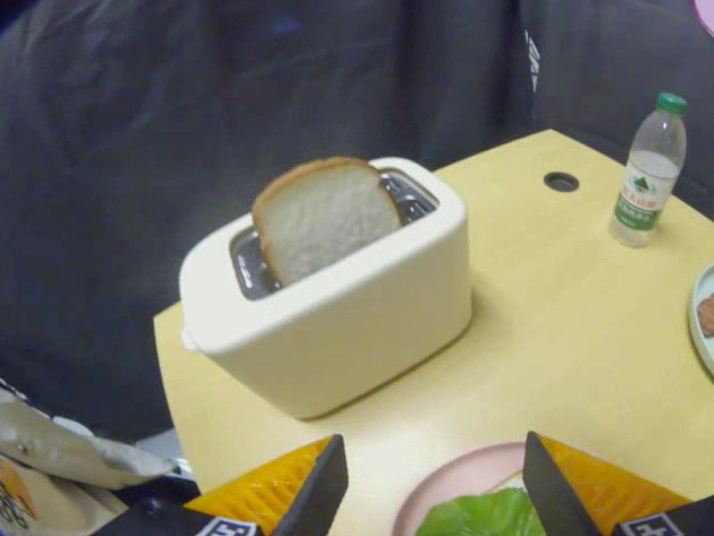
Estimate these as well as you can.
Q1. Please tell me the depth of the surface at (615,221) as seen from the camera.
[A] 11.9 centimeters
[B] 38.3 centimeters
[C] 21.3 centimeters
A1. B

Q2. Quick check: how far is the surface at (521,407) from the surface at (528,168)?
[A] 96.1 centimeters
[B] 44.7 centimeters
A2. B

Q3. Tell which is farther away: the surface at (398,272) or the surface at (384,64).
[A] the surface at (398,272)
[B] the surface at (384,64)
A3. B

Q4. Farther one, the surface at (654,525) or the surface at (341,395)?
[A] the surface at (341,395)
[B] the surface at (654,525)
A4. A

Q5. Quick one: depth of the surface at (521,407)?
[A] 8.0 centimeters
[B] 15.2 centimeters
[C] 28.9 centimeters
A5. C

